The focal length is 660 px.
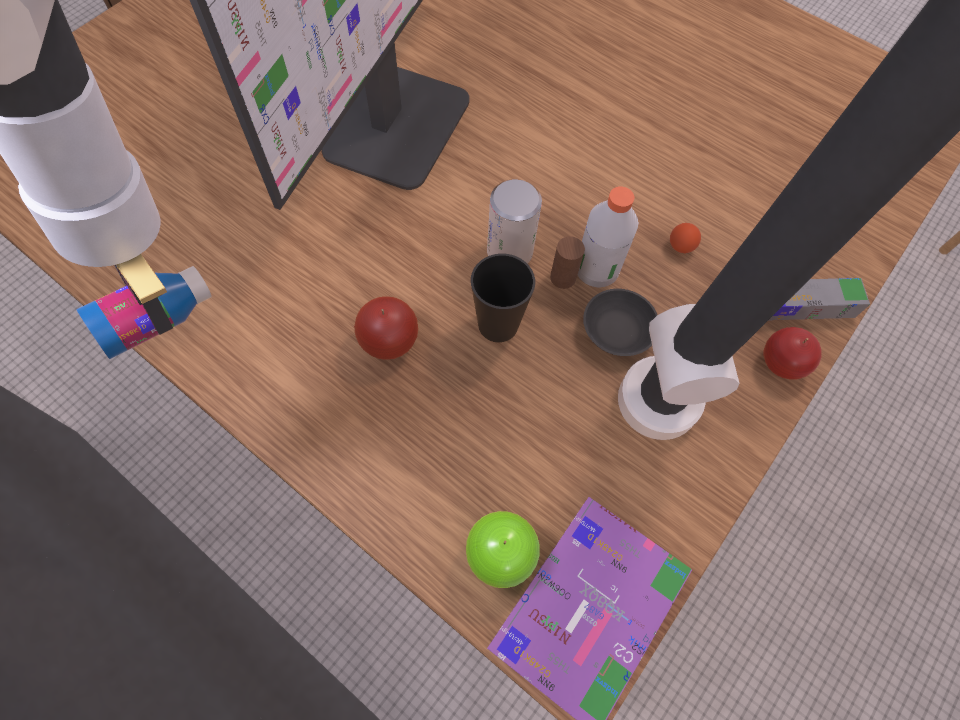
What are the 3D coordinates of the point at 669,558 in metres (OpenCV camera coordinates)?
(0.217, 0.227, 0.755)

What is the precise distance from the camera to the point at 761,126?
106.3cm

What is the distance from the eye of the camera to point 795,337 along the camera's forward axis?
0.833m

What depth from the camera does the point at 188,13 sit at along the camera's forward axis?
113.8 centimetres

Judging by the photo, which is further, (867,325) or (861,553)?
(867,325)

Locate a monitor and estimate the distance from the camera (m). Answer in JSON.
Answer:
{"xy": [317, 79], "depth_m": 0.758}

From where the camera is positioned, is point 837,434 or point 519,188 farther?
point 837,434

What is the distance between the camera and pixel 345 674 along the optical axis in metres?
1.505

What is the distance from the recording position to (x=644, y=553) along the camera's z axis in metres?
0.757

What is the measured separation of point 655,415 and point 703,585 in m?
0.984

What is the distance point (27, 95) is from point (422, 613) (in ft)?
4.699

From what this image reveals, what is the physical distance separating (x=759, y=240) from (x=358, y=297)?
54.8cm

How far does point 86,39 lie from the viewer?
3.628 ft

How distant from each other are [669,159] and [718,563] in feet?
3.455

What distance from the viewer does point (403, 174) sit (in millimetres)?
991

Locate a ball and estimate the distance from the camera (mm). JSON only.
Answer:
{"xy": [685, 238], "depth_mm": 921}

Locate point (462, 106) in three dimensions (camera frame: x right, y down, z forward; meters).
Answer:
(-0.028, -0.403, 1.051)

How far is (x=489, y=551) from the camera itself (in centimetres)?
70.2

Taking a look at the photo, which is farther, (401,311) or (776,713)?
(776,713)
